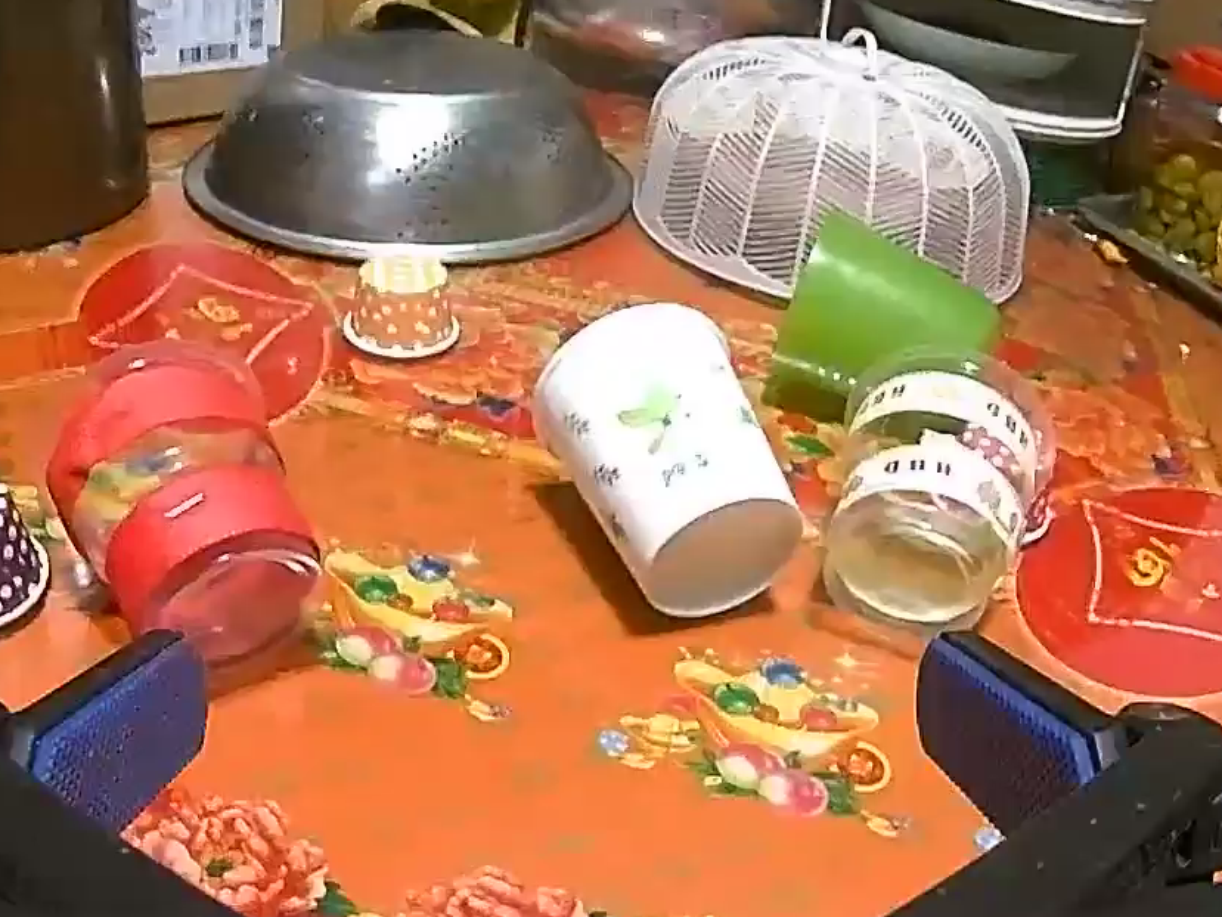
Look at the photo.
For a person facing the camera, which one is on their right, the white paper cup seen at (645, 411) or the brown jug?
the brown jug

Turn the picture a full 360 degrees. Is the green cup seen at (867, 297) now to the left or right of the brown jug?
right

Reading the scene right to left like a line of text, which comes first, the red jar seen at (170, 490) or the white paper cup seen at (645, 411)?
the white paper cup

If the box drawn around the green cup seen at (867, 297) is expanded until it covers the red jar too, which vertical edge of the box stays where it was, the left or right one?
right

If a background remover erased everything farther away than the nearer of the brown jug and the white paper cup seen at (645, 411), would the brown jug be erased?
yes

Stretching a string straight from the camera to each, which of the brown jug or the red jar needs less string?
the red jar

